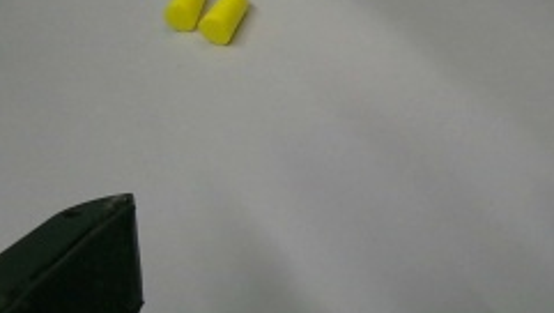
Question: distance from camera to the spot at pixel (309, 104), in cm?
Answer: About 17.3 cm.

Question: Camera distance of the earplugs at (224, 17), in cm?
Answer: Approximately 19.6 cm.

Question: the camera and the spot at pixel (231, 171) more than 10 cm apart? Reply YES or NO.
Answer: YES

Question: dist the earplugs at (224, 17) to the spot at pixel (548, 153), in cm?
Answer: Just about 12.6 cm.

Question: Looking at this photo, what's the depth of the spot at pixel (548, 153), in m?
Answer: The depth is 0.143 m.

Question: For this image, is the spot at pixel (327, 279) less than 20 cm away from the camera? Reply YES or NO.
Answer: YES

